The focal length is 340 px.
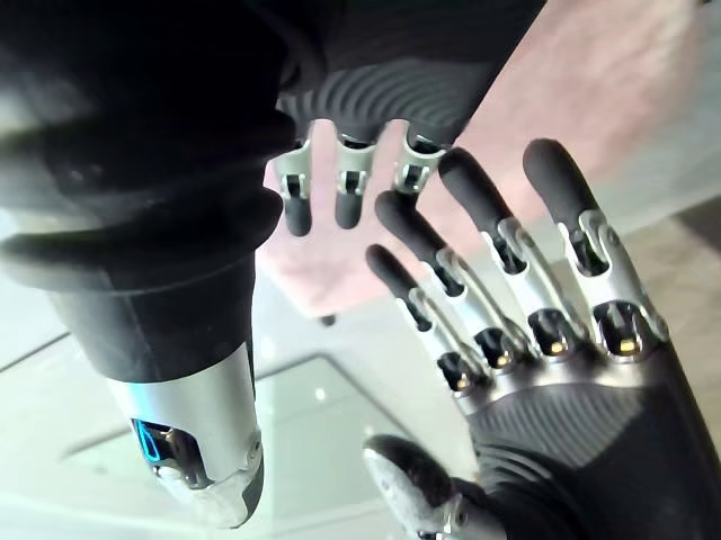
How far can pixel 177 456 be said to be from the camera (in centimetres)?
7.6

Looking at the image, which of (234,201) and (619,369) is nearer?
(234,201)

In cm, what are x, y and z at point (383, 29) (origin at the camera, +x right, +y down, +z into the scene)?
(0.6, -4.8, 6.3)

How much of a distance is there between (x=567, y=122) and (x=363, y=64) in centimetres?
33.8

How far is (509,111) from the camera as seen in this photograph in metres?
0.302

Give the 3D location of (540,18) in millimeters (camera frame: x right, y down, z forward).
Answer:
(147, -207, 260)

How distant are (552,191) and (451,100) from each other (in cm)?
6.0

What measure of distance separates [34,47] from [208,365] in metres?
0.054

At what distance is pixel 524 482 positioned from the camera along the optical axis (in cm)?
12.9

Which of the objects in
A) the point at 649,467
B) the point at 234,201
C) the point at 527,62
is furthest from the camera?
the point at 527,62

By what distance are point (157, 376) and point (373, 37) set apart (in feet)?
0.254

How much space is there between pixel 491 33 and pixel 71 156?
81 millimetres

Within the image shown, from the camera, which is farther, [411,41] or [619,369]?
[619,369]

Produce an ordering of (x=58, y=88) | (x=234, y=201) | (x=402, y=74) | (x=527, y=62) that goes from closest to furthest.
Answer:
(x=58, y=88) < (x=234, y=201) < (x=402, y=74) < (x=527, y=62)

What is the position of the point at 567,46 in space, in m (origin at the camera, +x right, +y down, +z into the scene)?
(0.178, -0.196, 0.276)

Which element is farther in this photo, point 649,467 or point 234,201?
point 649,467

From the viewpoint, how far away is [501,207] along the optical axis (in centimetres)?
14.2

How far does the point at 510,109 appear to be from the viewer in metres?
0.301

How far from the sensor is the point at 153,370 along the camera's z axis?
0.209 feet

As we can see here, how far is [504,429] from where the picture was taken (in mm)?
131

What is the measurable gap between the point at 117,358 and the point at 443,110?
0.331 ft

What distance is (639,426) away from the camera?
0.116 m

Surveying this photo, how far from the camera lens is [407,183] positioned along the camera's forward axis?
143 mm
